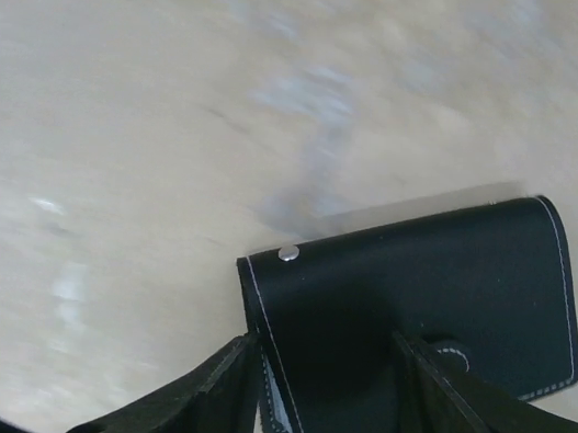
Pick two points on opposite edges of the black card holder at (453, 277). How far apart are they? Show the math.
True size ≈ 10.8 cm
Edge pixels: (264, 369), (573, 302)
Apparent size = √((573 − 264)² + (369 − 302)²) = 316 px
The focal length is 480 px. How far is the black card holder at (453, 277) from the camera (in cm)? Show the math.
Distance from the camera = focal length × true size ÷ apparent size = 480 × 10.8 ÷ 316 = 16.4 cm
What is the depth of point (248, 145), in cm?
15.4
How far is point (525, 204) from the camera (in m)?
0.163
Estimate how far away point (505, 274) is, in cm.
15.9
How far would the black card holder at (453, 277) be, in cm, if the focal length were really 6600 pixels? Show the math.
Distance from the camera = focal length × true size ÷ apparent size = 6600 × 10.8 ÷ 316 = 225.6 cm
